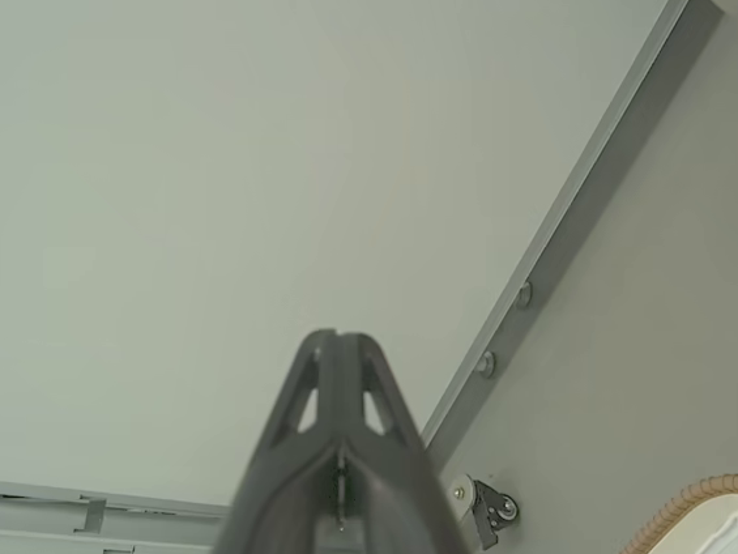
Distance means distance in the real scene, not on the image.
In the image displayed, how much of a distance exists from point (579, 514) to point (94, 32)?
2.171 ft

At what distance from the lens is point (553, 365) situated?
2.557ft

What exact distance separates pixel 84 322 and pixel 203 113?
269 mm

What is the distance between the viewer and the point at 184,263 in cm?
66.1

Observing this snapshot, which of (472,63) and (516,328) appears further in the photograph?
(516,328)

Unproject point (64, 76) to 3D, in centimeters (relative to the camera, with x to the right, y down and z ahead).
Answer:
(-26.1, -17.3, 53.7)

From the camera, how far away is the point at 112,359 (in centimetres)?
70.8

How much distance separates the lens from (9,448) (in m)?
0.743

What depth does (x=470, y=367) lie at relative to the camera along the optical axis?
826 mm

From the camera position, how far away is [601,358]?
27.85 inches

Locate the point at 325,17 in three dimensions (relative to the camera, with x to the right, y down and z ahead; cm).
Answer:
(-3.7, -22.5, 56.2)

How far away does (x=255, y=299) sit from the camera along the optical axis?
0.705 m

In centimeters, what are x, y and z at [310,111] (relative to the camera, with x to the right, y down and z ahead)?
(-5.5, -15.4, 60.4)

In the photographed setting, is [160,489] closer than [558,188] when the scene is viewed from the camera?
No

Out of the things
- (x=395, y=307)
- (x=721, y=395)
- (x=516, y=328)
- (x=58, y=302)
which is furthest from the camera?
(x=516, y=328)

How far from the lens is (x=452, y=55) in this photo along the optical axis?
60.3cm

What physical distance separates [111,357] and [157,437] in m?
0.139

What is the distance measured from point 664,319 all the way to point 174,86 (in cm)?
51.0

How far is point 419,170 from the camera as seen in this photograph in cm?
66.0

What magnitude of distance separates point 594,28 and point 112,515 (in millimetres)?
796

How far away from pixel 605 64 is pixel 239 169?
0.365 metres

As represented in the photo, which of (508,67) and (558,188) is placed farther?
(558,188)

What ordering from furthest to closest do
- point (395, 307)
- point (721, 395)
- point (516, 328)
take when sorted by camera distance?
point (516, 328) > point (395, 307) > point (721, 395)
